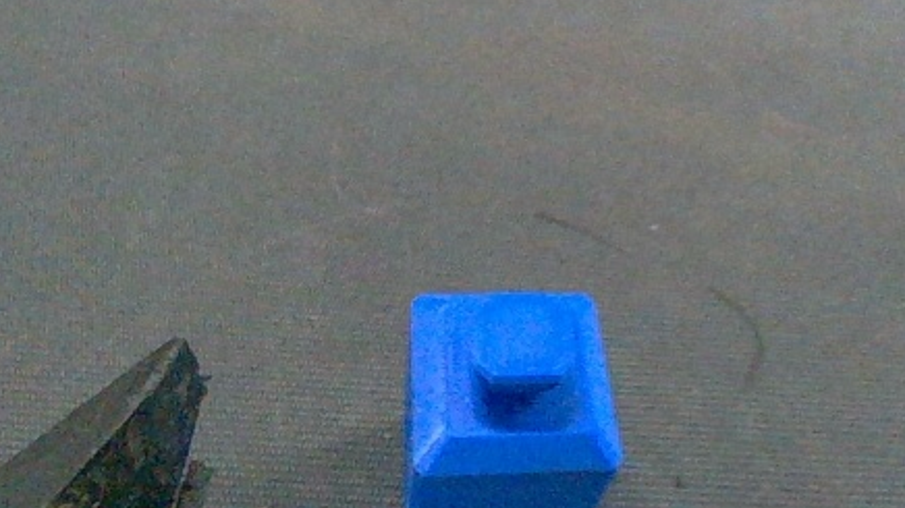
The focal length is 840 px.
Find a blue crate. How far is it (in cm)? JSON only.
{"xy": [515, 455], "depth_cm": 17.4}
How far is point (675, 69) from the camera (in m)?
0.391
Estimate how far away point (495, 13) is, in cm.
40.5
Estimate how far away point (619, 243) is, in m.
0.311
